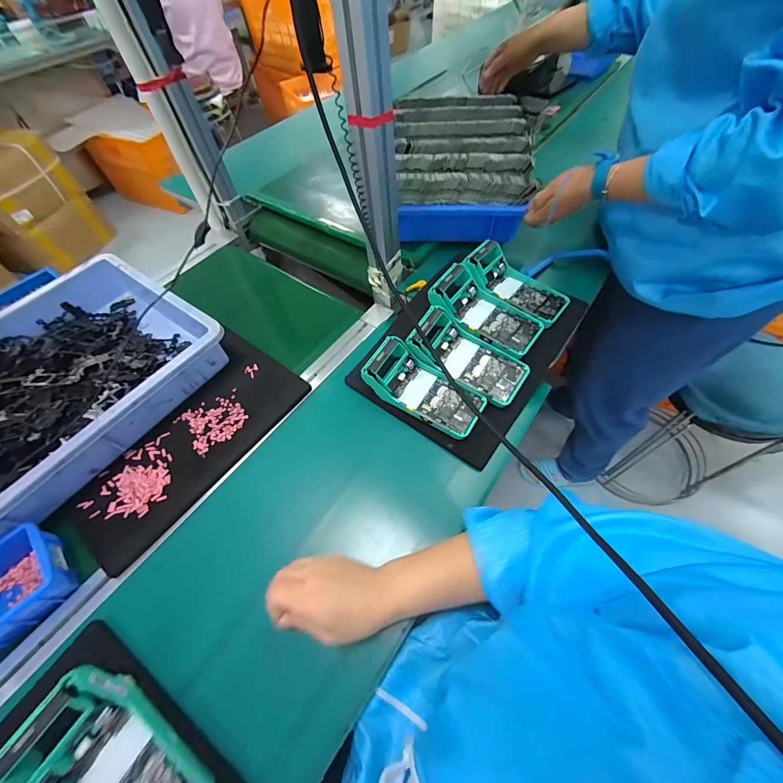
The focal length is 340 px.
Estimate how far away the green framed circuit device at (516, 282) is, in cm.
56.2
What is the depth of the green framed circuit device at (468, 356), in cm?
51.8
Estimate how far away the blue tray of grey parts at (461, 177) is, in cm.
70.9
